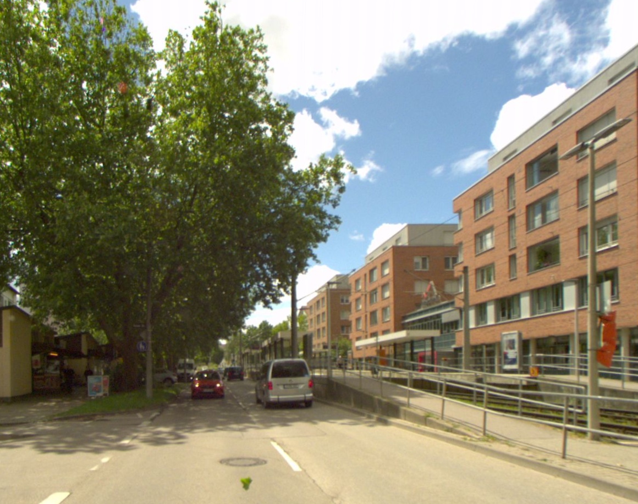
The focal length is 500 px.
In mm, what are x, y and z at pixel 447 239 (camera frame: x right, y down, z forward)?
(13890, -826, 63909)

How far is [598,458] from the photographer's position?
8.24m

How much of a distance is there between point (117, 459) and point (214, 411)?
32.3ft

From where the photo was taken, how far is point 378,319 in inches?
2707

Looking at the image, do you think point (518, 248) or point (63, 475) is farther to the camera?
point (518, 248)

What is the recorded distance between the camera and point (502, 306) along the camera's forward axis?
4080 cm

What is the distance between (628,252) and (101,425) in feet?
89.5

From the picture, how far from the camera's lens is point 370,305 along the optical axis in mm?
68880

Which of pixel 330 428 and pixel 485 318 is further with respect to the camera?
pixel 485 318

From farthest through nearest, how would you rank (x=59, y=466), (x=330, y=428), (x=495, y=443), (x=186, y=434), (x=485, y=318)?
(x=485, y=318), (x=330, y=428), (x=186, y=434), (x=495, y=443), (x=59, y=466)

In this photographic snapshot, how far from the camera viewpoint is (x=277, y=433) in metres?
11.5

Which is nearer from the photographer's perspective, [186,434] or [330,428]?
[186,434]

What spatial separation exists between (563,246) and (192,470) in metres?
31.4

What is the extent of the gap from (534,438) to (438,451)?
196cm

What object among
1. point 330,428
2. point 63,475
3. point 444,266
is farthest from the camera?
point 444,266

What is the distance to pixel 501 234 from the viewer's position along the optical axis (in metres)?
41.0

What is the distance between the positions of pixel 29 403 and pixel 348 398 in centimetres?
1426

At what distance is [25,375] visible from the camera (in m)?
21.3

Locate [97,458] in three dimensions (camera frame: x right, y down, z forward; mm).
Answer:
(-4143, 3794, 8263)

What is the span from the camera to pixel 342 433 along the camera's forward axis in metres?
11.5

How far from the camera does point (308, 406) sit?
18.5 meters

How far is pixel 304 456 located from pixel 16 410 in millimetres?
14246

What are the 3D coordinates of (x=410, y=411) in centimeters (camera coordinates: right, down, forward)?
(218, 392, 1249)
